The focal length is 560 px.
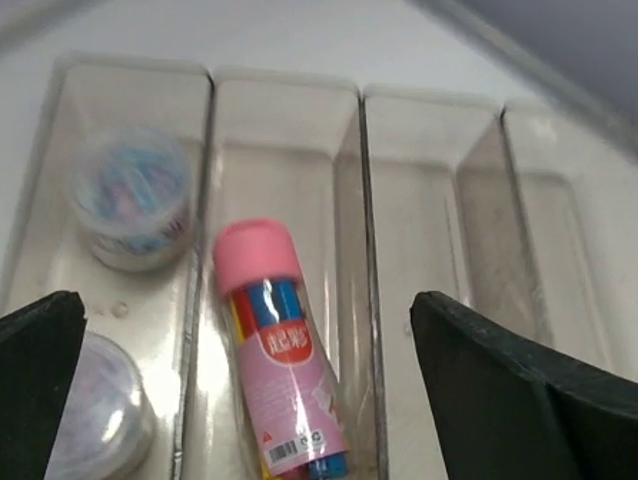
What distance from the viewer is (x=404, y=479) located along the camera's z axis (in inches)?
10.86

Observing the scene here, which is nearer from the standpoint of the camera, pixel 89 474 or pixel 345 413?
pixel 89 474

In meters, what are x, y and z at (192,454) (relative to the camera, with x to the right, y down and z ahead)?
(-0.060, 0.102, 0.261)

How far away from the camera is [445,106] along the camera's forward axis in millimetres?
314

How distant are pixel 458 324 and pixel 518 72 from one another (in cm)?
36.3

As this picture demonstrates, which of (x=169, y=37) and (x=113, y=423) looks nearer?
(x=113, y=423)

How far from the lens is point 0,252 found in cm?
28.4

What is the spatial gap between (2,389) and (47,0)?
1.214 feet

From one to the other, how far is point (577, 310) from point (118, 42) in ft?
1.096

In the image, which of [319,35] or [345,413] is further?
[319,35]

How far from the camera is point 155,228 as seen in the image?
26.1 cm

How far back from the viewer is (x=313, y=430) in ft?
0.762

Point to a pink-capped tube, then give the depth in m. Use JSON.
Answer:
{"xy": [276, 361], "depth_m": 0.245}

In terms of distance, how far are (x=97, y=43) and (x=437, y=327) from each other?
324 mm

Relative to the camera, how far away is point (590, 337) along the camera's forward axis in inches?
13.09

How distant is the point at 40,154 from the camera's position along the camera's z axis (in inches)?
9.81

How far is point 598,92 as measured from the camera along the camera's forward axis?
0.451 m

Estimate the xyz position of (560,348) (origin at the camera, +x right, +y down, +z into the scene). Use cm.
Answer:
(13.4, 6.1, 32.5)
